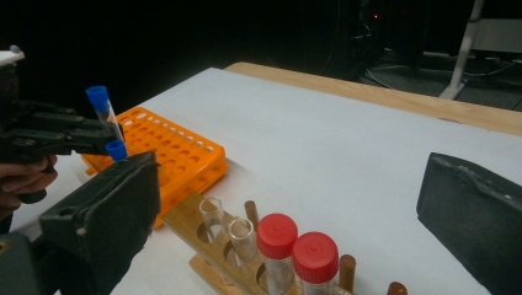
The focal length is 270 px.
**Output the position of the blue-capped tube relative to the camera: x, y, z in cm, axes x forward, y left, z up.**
24.2, 14.9, 5.2

